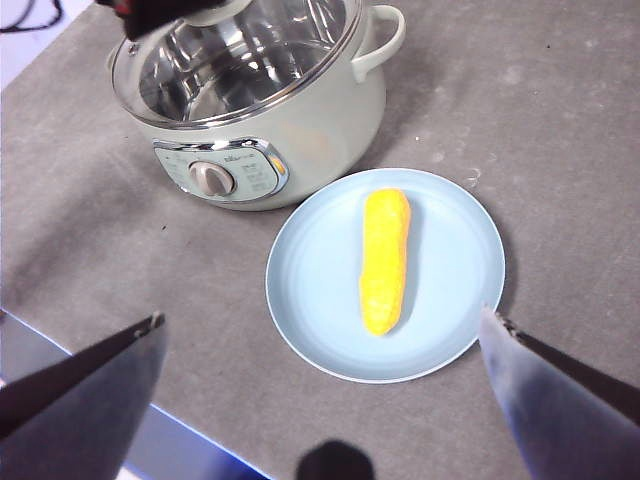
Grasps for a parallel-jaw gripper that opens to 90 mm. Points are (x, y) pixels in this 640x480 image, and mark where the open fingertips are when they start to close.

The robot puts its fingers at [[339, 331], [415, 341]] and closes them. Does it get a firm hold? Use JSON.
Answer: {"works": false, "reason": "slips"}

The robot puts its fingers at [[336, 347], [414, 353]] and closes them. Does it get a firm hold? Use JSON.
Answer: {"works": false, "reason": "slips"}

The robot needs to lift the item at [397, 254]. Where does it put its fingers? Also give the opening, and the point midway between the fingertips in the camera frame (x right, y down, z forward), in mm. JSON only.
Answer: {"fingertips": [[356, 267], [420, 265]], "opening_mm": 56, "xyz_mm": [52, 24, 392]}

